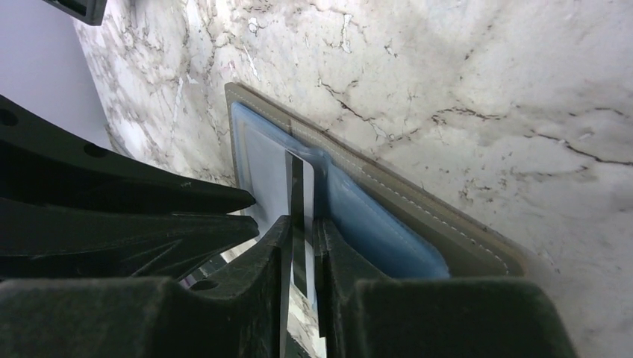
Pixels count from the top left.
[request] Please tell me the depth of the surface at (201,81) as seen from the camera. Report lengths in cm.
[reply] around 21 centimetres
[request] Tell me the distance from the camera to the surface at (454,249). Report lengths in cm.
[reply] around 10 centimetres
[request] Would you say the surface at (525,86) sits under 3 centimetres away from the camera? Write 1 for yes and 0 for no.
[reply] 0
